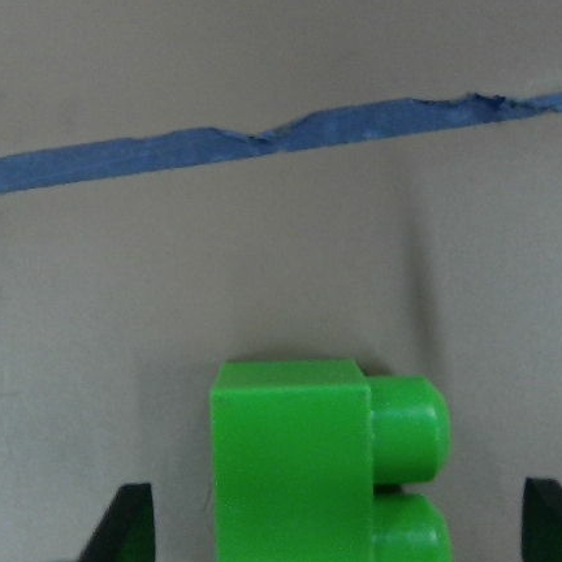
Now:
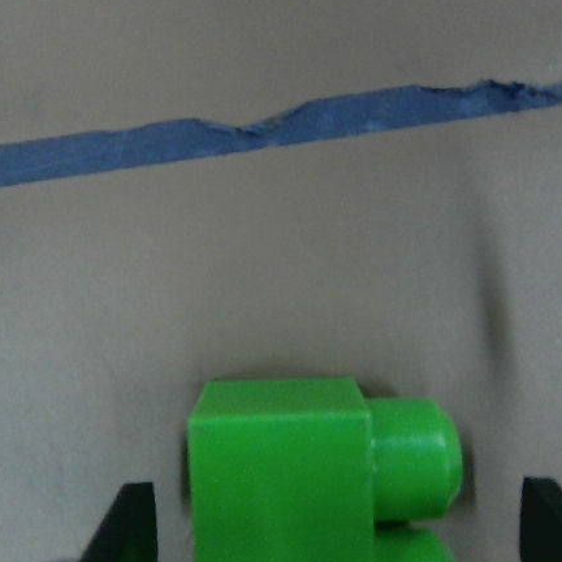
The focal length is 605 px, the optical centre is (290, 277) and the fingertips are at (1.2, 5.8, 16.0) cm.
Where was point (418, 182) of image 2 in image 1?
[411, 184]
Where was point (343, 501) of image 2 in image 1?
[345, 465]
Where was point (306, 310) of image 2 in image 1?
[311, 298]
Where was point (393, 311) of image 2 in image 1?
[389, 299]
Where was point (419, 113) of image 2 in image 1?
[412, 123]
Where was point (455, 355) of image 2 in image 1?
[445, 339]
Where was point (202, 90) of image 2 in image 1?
[219, 101]
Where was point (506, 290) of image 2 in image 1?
[491, 282]
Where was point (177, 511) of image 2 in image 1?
[197, 479]
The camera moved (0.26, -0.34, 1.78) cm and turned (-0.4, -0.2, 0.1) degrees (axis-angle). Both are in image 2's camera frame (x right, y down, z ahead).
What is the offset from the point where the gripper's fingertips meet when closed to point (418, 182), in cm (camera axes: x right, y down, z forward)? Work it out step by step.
Same point in image 1: (411, 184)
Lens distortion: small
Without the rotation = (411, 184) rotated by (0.4, 0.2, -0.1) degrees = (413, 179)
Disparity in x = 413 - 418 = -5 px, too small to triangulate
Depth by eye ≈ 15.3 cm
Right of the camera = (x - centre x) × depth / focal length = (418 - 290) × 15.3 / 605 = 3.2 cm
Down from the camera = (y - centre y) × depth / focal length = (182 - 277) × 15.3 / 605 = -2.4 cm
From the fingertips = (right, down, depth) - fingertips = (3.2, -2.4, 15.3) - (1.2, 5.8, 16.0) = (2.0, -8.2, -0.7) cm
If I closed now, would that point be between the fingertips? no
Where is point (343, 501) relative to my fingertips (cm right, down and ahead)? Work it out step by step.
Same point in image 1: (345, 465)
Lens distortion: small
Without the rotation = (345, 465) rotated by (0.4, 0.2, -0.1) degrees = (347, 460)
Disparity in y = 460 - 501 = -41 px
Pixels from centre = 460 - 277 = 183 px
Depth = (focal length × move down - pixels from centre × move ahead) / disparity = (605 × (-0.34) - 183 × 1.78) / (-41) = (-205.7 - 325.74) / (-41) = -531.44 / (-41) = 13.0 cm
Right of the camera = (x - centre x) × depth / focal length = (343 - 290) × 13.0 / 605 = 1.1 cm
Down from the camera = (y - centre y) × depth / focal length = (501 - 277) × 13.0 / 605 = 4.8 cm
From the fingertips = (right, down, depth) - fingertips = (1.1, 4.8, 13.0) - (1.2, 5.8, 16.0) = (-0.1, -1.0, -3.0) cm
If I closed now, would that point be between the fingertips? maybe
